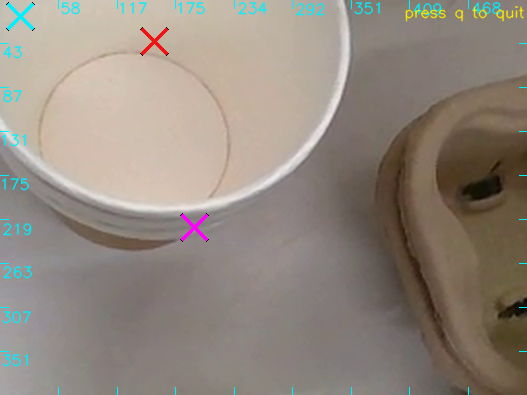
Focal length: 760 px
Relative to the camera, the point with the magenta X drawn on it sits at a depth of 18.5 centimeters.
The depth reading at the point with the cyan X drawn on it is 20.1 centimeters.
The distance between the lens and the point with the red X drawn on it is 25.4 centimeters.
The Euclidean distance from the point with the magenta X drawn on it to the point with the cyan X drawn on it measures 7.3 centimeters.
